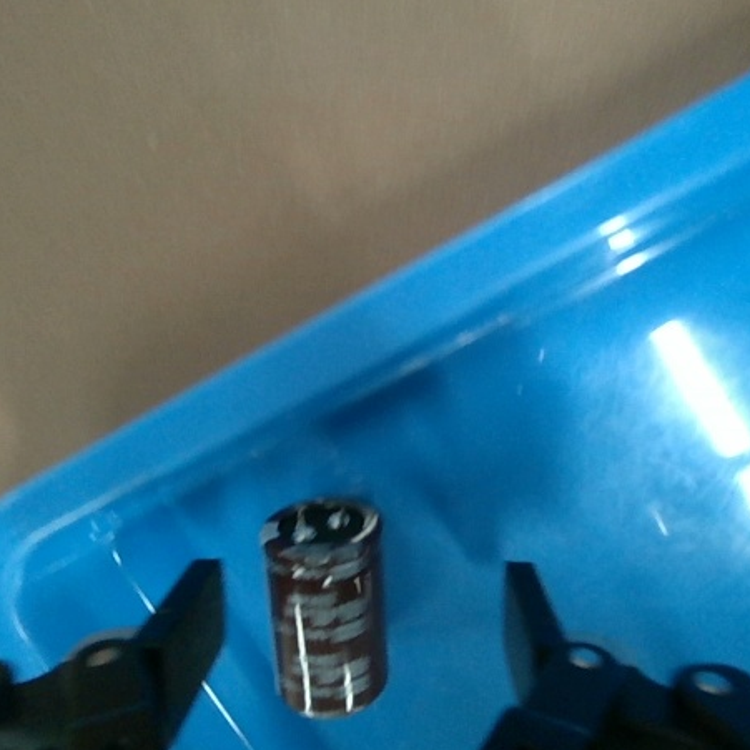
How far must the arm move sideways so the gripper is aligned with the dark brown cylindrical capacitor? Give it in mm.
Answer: Left 6mm
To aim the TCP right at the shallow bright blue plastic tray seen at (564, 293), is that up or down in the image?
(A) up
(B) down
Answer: A
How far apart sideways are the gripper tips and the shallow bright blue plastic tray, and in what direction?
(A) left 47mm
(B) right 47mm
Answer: B
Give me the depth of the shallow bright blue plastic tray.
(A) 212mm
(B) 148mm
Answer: B
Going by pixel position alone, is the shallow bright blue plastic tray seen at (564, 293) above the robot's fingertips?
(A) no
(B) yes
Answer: B
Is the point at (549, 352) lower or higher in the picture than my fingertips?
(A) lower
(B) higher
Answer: B
